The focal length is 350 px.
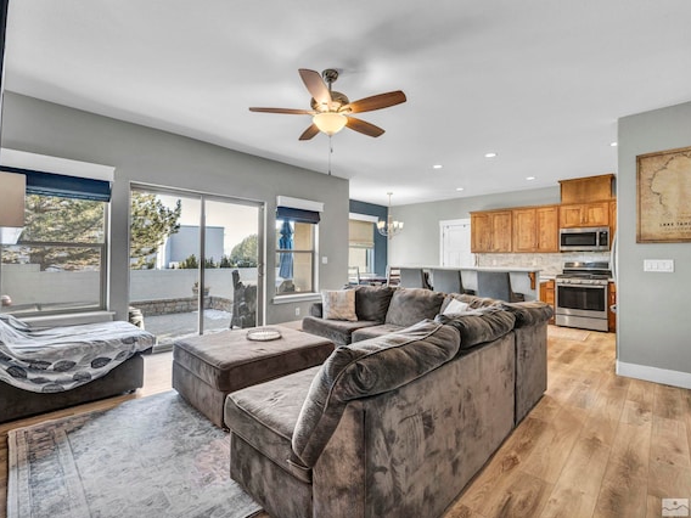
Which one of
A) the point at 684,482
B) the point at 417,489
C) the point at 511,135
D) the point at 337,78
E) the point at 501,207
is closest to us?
the point at 417,489

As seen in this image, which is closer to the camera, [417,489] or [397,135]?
[417,489]

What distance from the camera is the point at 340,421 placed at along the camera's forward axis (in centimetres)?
123

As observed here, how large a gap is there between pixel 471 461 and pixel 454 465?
21cm

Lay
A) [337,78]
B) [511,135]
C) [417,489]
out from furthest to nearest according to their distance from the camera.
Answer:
1. [511,135]
2. [337,78]
3. [417,489]

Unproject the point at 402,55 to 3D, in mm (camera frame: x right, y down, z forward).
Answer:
(412, -1479, 2507)

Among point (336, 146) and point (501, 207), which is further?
point (501, 207)

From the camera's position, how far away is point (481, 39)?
2.32 m

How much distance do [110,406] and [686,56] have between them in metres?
5.04

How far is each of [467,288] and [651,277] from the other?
1.78 m

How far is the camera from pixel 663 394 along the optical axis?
3.00 meters

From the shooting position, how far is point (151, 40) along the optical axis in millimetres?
2395

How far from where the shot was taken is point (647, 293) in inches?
133

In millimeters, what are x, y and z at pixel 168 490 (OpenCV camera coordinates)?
(-893, 1170, 1746)

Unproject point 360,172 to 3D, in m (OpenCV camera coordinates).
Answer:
(0.26, -1.49, 5.92)

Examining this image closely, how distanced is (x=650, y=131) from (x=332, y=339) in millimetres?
3794

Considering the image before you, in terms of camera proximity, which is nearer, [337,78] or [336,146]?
[337,78]

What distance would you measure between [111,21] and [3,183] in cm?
197

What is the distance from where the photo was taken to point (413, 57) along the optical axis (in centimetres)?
254

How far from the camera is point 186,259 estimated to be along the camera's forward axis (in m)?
4.43

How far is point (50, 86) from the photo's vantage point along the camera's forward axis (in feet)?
9.94

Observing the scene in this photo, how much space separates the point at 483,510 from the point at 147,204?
14.1 feet

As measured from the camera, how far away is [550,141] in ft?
14.1
